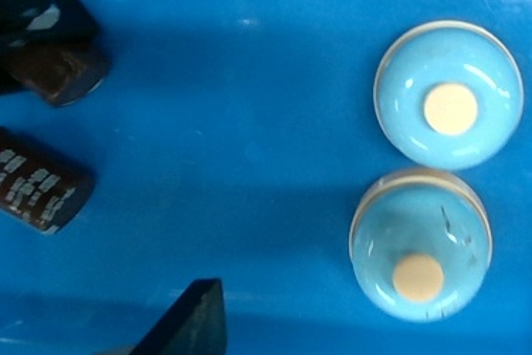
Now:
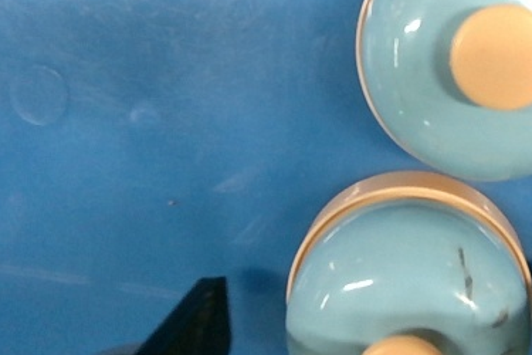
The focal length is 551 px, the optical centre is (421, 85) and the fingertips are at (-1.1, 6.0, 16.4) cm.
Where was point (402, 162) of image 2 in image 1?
[406, 162]
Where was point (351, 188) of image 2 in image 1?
[379, 180]
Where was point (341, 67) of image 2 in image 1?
[366, 111]
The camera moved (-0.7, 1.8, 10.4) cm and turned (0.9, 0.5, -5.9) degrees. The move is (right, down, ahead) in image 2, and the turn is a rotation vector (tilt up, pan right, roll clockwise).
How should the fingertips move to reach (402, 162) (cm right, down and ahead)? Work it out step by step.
In image 1: (406, 162)
Lens distortion: small
With the camera's turn undone = (406, 162) rotated by (-0.9, -0.5, 5.9) degrees = (393, 169)
Disparity in x = 393 - 402 = -9 px, too small to triangulate
Depth ≈ 15.0 cm
Right of the camera = (x - centre x) · depth / focal length = (402 - 421) · 15.0 / 551 = -0.5 cm
Down from the camera = (y - centre y) · depth / focal length = (162 - 85) · 15.0 / 551 = 2.1 cm
Offset = (right, down, depth) - fingertips = (-0.5, 2.1, 15.0) - (-1.1, 6.0, 16.4) = (0.6, -3.9, -1.4) cm
Between the fingers? no
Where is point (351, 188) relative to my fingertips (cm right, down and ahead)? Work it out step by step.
In image 1: (379, 180)
Lens distortion: small, but the shift is too small to rely on once the turn is undone
Depth ≈ 15.0 cm
Right of the camera = (x - centre x) · depth / focal length = (351 - 421) · 15.0 / 551 = -1.9 cm
Down from the camera = (y - centre y) · depth / focal length = (188 - 85) · 15.0 / 551 = 2.8 cm
Offset = (right, down, depth) - fingertips = (-1.9, 2.8, 15.0) - (-1.1, 6.0, 16.4) = (-0.8, -3.2, -1.4) cm
Between the fingers? no
